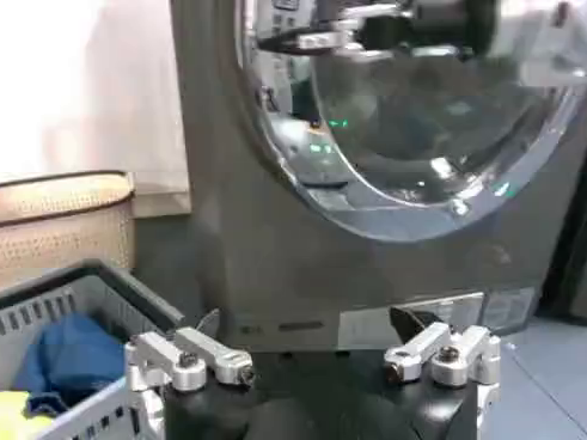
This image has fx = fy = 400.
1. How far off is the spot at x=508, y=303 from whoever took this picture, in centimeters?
76.9 centimeters, roughly.
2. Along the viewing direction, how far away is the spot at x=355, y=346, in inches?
Maybe 27.5 inches.
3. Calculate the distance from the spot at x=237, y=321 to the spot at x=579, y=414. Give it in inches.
About 22.8 inches.
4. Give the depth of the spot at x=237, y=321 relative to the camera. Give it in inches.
That's 24.9 inches.
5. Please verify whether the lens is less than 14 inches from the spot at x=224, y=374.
yes
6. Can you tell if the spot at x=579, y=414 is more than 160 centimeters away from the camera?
no
